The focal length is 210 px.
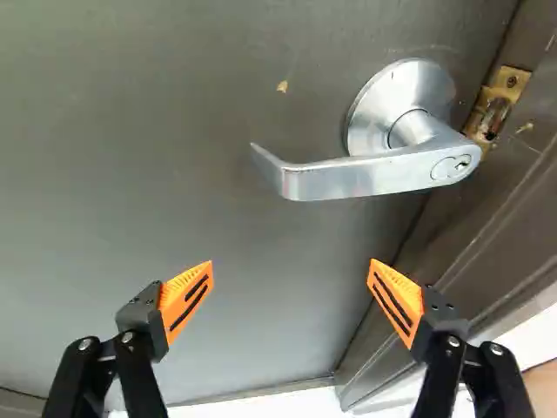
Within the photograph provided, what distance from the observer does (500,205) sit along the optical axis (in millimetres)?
150

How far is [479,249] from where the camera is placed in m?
0.174

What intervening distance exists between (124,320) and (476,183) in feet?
0.858

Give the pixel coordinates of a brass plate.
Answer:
(512, 81)

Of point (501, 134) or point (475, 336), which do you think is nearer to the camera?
point (501, 134)

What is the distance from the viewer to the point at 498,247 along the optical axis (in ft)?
0.528

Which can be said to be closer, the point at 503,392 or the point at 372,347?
the point at 503,392

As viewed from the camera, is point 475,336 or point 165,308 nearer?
point 165,308

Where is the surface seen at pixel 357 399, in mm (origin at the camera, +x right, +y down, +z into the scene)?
(205, 518, 582)

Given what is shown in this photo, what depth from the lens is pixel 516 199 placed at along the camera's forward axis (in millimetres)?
141

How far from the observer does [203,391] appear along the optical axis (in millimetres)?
705

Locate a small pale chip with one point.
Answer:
(282,86)

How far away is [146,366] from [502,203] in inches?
9.55

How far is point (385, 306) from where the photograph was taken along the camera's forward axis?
0.504ft

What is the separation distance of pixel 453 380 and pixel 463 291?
152 millimetres

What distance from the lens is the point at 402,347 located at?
320 mm

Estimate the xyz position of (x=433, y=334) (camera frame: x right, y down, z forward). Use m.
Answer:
(0.078, 0.061, 0.107)

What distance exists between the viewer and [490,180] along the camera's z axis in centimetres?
15.5

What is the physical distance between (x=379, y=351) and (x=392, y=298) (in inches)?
13.03
